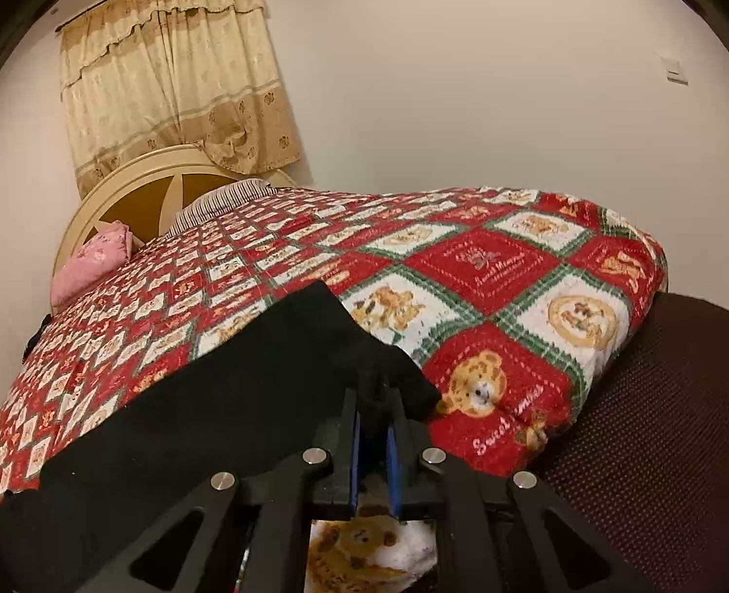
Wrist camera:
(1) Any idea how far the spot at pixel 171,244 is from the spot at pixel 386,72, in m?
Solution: around 1.445 m
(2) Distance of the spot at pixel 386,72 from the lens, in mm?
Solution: around 1361 mm
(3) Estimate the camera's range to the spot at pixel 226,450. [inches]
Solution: around 5.1 in
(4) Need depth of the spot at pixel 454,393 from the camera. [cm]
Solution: around 13.6 cm
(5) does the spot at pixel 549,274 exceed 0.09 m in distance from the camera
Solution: yes
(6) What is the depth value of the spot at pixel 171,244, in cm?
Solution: around 107.2 cm
